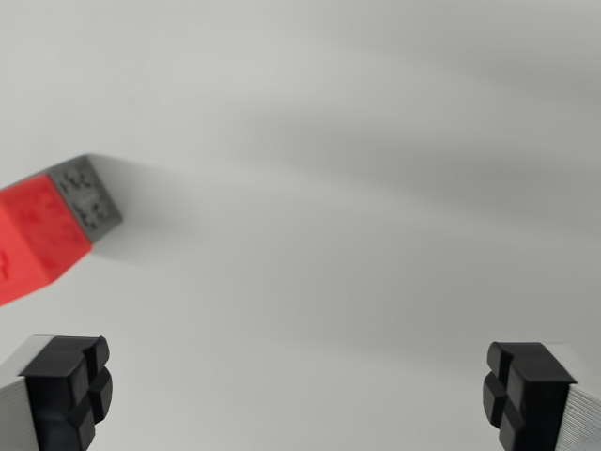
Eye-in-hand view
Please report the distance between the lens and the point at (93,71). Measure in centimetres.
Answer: ~32.6 centimetres
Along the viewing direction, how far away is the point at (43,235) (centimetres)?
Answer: ~26.5 centimetres
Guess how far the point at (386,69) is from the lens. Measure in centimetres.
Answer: ~32.4 centimetres
